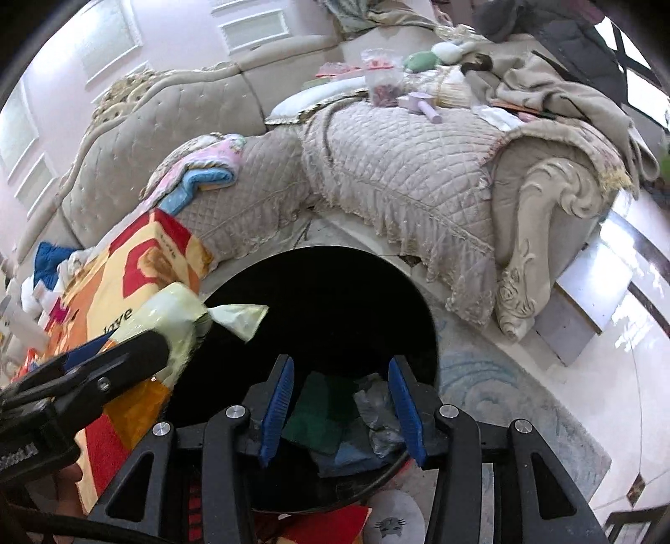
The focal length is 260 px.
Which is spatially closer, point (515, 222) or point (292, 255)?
point (292, 255)

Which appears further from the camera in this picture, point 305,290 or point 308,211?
point 308,211

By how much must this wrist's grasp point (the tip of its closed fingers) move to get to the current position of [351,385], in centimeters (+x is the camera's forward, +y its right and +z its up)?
(18.2, 1.9, -7.3)

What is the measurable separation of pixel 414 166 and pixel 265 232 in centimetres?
77.4

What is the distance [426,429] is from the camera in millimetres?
70

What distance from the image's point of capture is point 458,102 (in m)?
0.62

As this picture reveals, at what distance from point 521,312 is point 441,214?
0.30 metres

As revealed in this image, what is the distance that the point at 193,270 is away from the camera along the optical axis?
0.55 meters

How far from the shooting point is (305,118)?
1.01m

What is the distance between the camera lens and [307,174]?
41.11 inches

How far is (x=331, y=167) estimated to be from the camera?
91.1cm

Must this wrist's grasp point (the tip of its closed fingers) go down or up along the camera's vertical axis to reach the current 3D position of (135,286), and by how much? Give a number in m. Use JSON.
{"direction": "up", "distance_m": 0.050}

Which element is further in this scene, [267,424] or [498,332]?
[498,332]

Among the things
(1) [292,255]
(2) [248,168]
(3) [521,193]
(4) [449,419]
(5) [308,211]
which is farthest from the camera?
(5) [308,211]

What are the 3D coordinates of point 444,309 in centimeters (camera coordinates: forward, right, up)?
(69.4, 31.1, -3.3)

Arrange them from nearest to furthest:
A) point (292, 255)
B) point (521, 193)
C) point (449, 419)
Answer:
point (449, 419) → point (292, 255) → point (521, 193)

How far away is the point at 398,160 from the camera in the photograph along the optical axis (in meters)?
0.58

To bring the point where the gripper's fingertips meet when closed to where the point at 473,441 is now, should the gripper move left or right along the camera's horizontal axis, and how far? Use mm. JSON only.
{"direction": "right", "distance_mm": 38}

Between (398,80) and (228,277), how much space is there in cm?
110.1

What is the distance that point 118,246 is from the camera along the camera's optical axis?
0.40 m

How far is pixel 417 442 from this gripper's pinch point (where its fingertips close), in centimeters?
6.6

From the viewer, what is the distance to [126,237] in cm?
42.0

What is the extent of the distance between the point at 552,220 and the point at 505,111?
0.42 meters

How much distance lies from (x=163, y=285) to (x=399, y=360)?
298mm

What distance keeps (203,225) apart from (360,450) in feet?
3.33

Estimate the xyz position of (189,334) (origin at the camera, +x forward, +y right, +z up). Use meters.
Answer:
(0.115, -0.074, -0.019)

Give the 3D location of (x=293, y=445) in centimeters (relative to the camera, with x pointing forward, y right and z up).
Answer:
(28.8, -5.4, -18.8)
